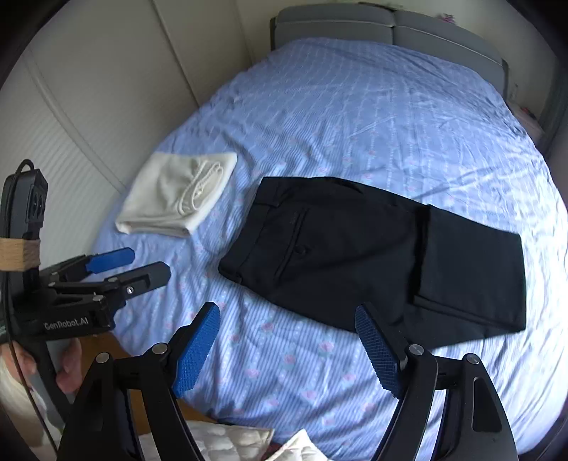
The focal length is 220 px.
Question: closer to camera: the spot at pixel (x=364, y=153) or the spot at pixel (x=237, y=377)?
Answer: The spot at pixel (x=237, y=377).

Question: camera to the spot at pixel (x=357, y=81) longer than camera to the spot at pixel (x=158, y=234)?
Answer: Yep.

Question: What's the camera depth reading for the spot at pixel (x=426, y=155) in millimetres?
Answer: About 434 millimetres.

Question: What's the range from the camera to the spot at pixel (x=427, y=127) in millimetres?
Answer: About 485 millimetres.

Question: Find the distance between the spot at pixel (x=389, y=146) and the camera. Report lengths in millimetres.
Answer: About 459 millimetres.

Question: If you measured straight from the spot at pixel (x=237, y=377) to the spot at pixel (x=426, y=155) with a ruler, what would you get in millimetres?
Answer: About 628 millimetres.

